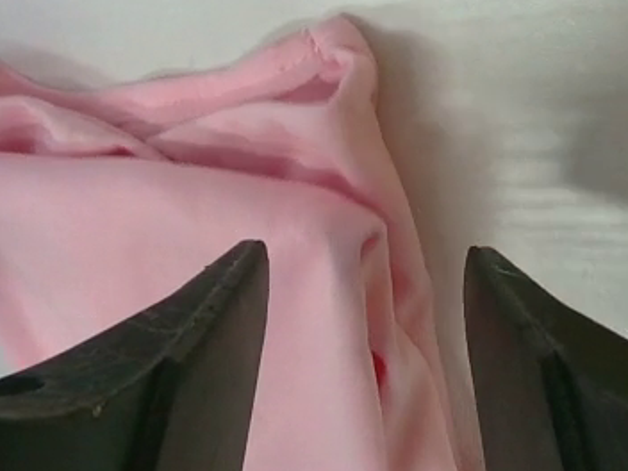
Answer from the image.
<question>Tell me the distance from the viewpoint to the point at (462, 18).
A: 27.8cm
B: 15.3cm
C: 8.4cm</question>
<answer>B</answer>
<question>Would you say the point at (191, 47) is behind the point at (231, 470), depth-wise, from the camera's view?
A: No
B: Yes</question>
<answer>B</answer>
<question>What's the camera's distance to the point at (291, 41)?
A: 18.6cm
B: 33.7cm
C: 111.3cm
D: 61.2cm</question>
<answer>A</answer>
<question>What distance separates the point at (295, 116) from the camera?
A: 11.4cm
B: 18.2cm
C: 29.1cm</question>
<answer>B</answer>
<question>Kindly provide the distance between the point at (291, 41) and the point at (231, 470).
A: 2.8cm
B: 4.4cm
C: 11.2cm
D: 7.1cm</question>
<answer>C</answer>
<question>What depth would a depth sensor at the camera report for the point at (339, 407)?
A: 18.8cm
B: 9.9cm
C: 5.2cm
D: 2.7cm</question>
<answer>A</answer>
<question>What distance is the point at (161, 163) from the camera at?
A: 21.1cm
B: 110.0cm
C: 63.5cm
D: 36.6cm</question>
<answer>A</answer>
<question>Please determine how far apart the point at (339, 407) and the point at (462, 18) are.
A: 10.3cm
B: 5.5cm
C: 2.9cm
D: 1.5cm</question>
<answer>A</answer>
